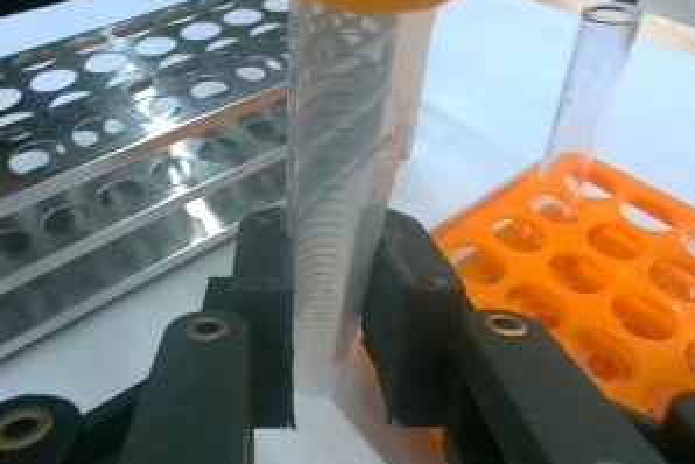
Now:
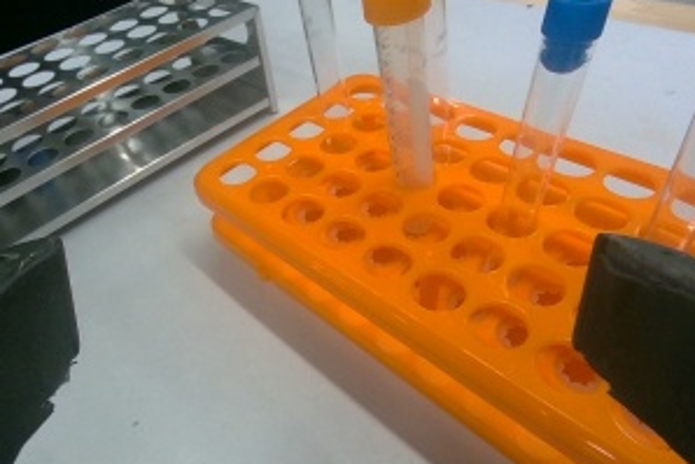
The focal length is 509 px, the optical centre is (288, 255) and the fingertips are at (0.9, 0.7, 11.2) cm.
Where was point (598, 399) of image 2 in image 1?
out of view
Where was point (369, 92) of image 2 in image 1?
[600, 185]
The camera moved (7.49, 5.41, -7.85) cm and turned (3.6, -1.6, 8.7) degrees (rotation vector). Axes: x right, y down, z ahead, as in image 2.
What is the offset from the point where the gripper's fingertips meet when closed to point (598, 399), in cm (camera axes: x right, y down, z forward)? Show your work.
Match in image 1: out of view, so can't triangulate
Estimated depth ≈ 13.7 cm
Right of the camera = (x - centre x) · depth / focal length = (598 - 288) · 13.7 / 509 = 8.3 cm
Down from the camera = (y - centre y) · depth / focal length = (399 - 255) · 13.7 / 509 = 3.9 cm
Offset = (right, down, depth) - fingertips = (8.3, 3.9, 13.7) - (0.9, 0.7, 11.2) = (7.4, 3.2, 2.5) cm
Between the fingers? no
